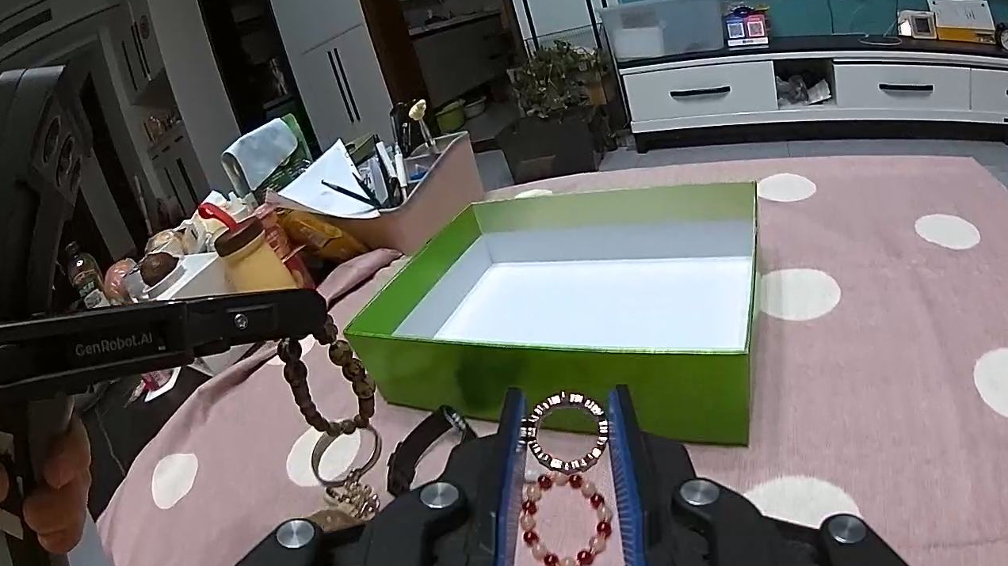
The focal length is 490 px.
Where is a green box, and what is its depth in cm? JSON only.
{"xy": [588, 294], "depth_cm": 42.5}
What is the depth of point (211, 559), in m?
0.24
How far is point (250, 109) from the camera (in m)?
3.27
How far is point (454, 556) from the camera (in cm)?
6.9
